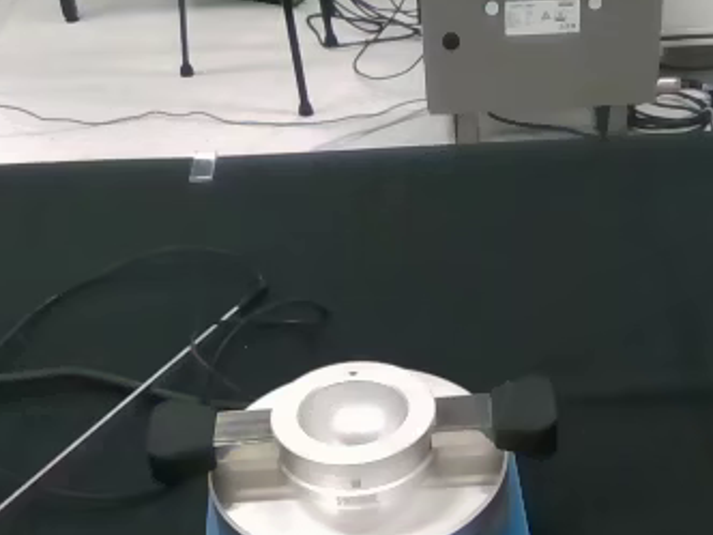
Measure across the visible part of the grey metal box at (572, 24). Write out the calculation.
True size ≈ 41.2 cm
Endpoints: (424, 24), (660, 24)
Size in the image = 660 − 424 = 236 px
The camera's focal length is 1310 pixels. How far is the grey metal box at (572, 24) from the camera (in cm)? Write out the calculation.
Distance = focal length × true size / size in the image = 1310 × 41.2 / 236 = 228.7 cm
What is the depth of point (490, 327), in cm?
86.8
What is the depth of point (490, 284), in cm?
90.9
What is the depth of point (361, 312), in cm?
88.5
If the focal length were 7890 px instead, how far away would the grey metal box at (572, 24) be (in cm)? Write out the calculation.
Distance = focal length × true size / size in the image = 7890 × 41.2 / 236 = 1377.4 cm
